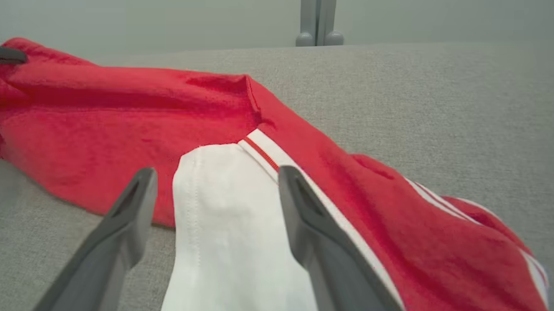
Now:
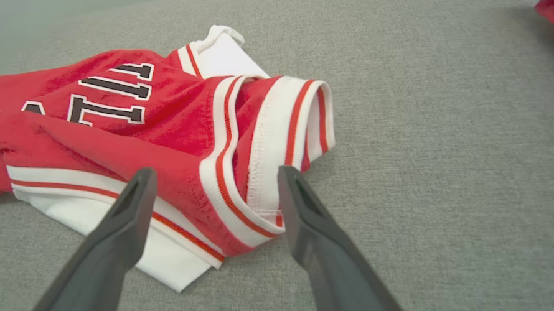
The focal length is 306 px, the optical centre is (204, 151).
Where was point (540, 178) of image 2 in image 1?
out of view
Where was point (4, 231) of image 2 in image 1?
out of view
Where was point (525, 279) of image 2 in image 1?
out of view
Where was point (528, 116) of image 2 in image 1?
out of view
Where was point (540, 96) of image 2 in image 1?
out of view
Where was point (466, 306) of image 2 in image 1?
out of view
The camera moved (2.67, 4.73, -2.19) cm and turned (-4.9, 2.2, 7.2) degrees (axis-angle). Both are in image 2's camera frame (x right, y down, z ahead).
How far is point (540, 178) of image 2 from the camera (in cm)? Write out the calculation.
Match in image 1: out of view, so can't triangulate
Depth ≈ 15.5 cm
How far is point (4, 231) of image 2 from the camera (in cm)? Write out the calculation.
Match in image 1: out of view, so can't triangulate
Depth ≈ 22.5 cm
